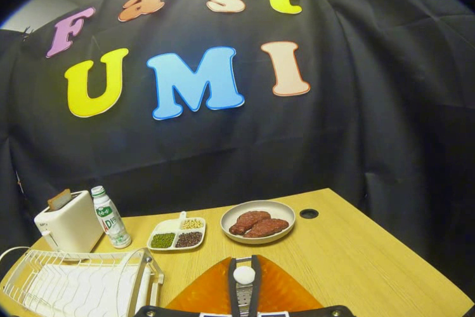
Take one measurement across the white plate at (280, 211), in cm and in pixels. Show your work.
Physical size ≈ 19.1 cm
Edges: (221, 222), (294, 222)
Apparent size = 294 − 221 = 73 px
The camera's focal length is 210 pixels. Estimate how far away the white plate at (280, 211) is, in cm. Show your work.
Depth = focal length × physical size / apparent size = 210 × 19.1 / 73 = 54.9 cm
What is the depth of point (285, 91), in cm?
80.5
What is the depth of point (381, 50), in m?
0.629
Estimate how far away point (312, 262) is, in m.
0.356
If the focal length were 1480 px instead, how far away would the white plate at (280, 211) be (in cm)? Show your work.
Depth = focal length × physical size / apparent size = 1480 × 19.1 / 73 = 387.2 cm
